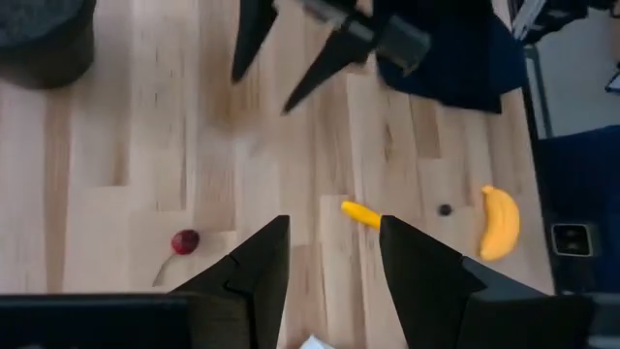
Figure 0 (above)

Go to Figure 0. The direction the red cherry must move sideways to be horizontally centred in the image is right.
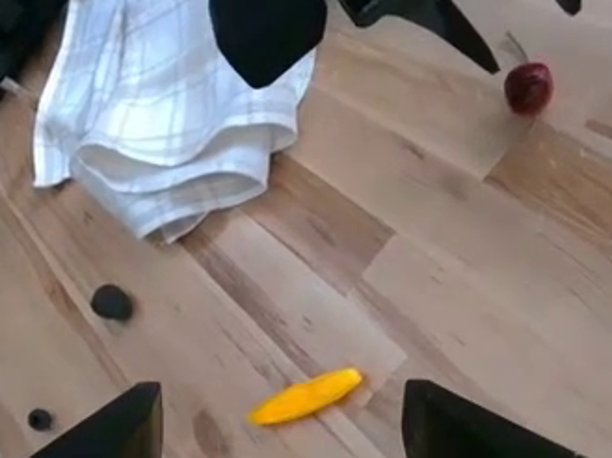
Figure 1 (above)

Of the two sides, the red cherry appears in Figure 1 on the right.
